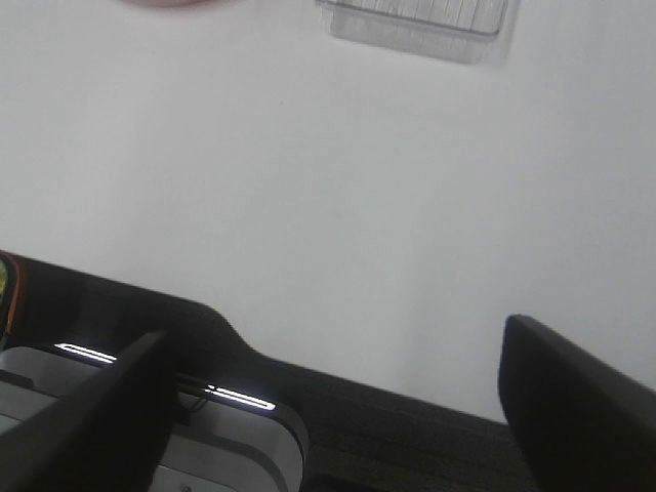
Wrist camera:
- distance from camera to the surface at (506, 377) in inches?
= 4.6
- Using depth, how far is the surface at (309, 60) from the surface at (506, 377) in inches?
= 13.1
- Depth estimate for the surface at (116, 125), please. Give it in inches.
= 15.9
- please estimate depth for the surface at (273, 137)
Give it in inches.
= 15.5
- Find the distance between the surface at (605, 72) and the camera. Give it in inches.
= 15.2
